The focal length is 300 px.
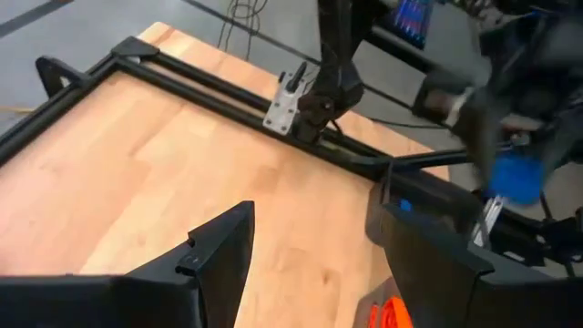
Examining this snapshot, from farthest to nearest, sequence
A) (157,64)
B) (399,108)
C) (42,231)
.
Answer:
(399,108), (157,64), (42,231)

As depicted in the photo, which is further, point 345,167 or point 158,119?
point 345,167

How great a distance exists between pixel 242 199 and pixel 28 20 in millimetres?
1949

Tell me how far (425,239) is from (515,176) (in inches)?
9.55

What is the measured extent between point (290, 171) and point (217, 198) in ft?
0.466

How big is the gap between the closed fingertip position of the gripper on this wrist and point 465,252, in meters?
0.051

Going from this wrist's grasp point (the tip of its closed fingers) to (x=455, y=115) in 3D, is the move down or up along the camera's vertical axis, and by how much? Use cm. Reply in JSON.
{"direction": "up", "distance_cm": 7.0}

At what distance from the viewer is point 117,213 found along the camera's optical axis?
0.394 m

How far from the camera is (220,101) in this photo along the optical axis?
1.823 ft

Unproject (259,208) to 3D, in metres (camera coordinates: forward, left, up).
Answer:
(0.472, 0.055, -0.066)

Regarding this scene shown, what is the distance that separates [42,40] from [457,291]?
212.5 cm

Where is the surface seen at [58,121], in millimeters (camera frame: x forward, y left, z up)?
(438, 353, 68)

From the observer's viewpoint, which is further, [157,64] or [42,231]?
[157,64]

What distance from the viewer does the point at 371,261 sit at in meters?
0.484

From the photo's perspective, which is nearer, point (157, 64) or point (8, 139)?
point (8, 139)

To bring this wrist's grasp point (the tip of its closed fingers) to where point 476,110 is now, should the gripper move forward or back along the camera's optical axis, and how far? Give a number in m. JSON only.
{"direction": "forward", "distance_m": 0.162}

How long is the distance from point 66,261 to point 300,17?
2.673 meters

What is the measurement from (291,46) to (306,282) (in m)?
2.168

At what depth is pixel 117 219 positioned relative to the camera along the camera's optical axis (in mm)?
390

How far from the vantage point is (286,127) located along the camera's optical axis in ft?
1.842

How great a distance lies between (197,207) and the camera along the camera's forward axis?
43.7 cm

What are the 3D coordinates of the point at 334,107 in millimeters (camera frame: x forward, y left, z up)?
(478, -66, 95)

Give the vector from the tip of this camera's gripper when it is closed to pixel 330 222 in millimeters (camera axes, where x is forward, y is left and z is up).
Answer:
(392, -52, -76)

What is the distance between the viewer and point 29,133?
40.1 centimetres

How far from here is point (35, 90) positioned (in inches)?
53.68

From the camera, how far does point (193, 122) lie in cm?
52.3

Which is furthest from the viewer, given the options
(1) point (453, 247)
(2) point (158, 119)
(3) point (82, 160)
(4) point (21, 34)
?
(4) point (21, 34)
